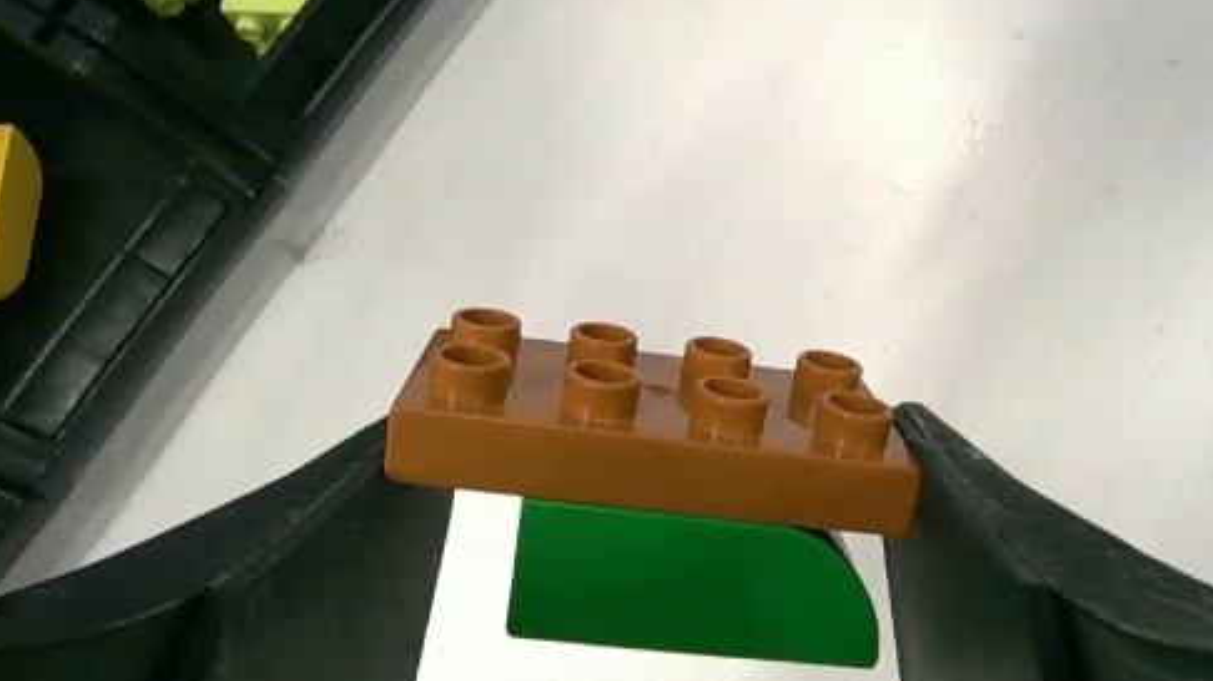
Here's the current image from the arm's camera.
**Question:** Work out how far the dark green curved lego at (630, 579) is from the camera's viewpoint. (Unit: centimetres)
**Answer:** Depth: 12 cm.

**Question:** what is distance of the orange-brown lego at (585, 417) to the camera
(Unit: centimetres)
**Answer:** It's 11 cm away.

